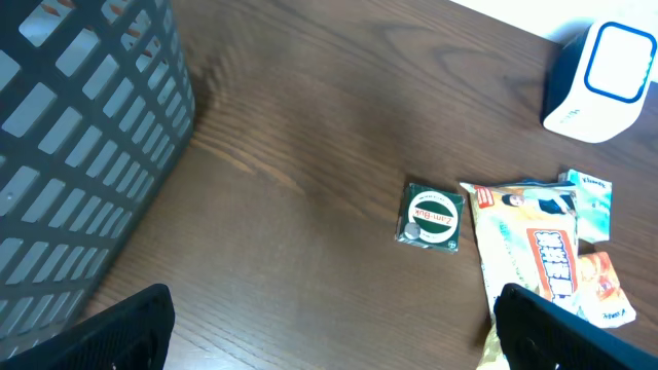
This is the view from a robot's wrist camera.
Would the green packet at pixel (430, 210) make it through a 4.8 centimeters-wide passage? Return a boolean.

False

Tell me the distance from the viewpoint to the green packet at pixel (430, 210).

35.8 centimeters.

